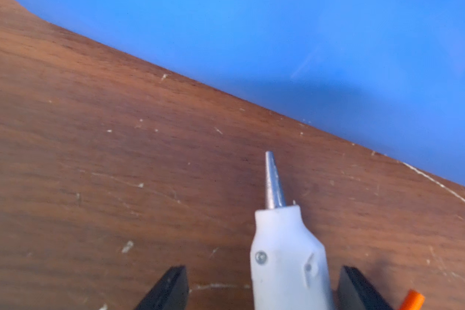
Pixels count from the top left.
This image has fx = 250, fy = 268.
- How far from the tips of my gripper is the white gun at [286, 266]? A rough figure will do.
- 2cm
